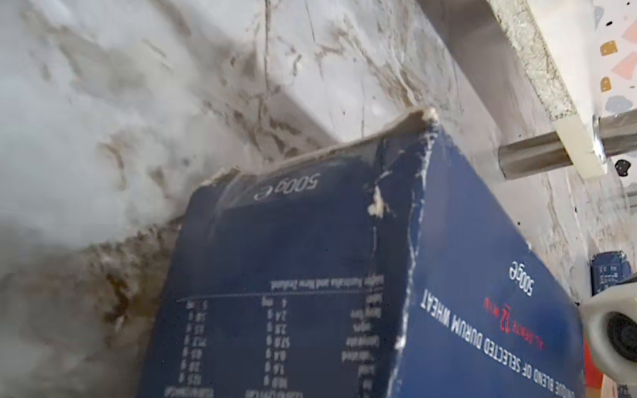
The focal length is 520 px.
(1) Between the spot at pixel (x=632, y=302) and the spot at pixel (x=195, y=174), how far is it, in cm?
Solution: approx. 15.2 centimetres
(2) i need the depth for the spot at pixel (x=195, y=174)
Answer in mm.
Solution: approx. 160 millimetres
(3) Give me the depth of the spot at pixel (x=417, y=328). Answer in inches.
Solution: approx. 3.8 inches
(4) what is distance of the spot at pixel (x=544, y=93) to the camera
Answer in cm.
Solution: approx. 28.2 centimetres
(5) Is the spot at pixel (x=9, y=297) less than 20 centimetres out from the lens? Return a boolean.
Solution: true
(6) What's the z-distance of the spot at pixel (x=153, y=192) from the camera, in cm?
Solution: approx. 14.8 centimetres
